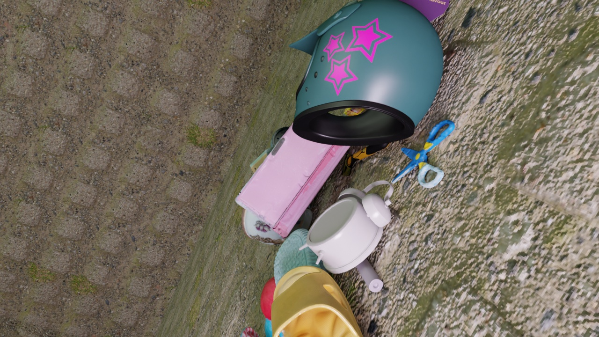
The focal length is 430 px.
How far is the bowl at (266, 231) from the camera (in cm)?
89.3
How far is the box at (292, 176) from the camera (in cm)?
80.1
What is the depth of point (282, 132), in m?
0.89
